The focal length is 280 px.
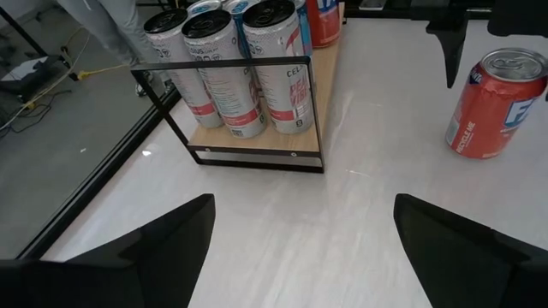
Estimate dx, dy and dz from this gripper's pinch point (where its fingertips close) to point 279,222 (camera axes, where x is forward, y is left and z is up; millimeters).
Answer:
(240, 6, -64)

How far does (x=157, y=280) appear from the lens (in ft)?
0.22

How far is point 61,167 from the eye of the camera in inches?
76.31

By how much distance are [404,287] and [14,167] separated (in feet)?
8.98

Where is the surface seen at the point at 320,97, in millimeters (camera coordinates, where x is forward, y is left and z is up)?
(409, -66, 87)

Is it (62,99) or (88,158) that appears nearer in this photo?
(88,158)

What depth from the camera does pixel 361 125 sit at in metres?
0.42

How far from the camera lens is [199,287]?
32.1 cm

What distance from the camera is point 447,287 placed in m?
0.08

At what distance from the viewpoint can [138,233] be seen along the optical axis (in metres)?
0.07

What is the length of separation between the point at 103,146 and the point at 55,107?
3.204 feet

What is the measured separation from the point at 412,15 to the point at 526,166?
231 mm

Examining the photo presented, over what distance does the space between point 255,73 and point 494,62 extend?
0.25 metres

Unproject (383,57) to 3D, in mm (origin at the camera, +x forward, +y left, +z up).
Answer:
(502, -195, 181)

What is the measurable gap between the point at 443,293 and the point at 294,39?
254 mm

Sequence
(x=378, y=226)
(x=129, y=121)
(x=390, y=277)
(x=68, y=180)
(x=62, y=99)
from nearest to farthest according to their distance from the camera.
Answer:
1. (x=390, y=277)
2. (x=378, y=226)
3. (x=68, y=180)
4. (x=129, y=121)
5. (x=62, y=99)

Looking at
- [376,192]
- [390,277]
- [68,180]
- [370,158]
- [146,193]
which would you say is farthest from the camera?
[68,180]

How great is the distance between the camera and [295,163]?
0.39m

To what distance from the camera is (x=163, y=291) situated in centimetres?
7.0

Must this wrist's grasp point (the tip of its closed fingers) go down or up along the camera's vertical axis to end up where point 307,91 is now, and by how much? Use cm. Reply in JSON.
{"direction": "up", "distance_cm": 9.6}

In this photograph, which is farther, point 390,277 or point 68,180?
point 68,180

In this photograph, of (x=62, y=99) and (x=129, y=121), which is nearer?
(x=129, y=121)

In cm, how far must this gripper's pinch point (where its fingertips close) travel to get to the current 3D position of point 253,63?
18.5

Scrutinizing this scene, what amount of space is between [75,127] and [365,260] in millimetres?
2585

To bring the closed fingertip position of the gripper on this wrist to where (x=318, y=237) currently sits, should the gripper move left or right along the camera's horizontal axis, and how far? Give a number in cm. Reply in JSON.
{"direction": "right", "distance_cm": 3.9}

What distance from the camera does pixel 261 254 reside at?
1.082 ft

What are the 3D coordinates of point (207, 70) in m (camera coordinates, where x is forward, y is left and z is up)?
(0.298, 0.074, 0.093)
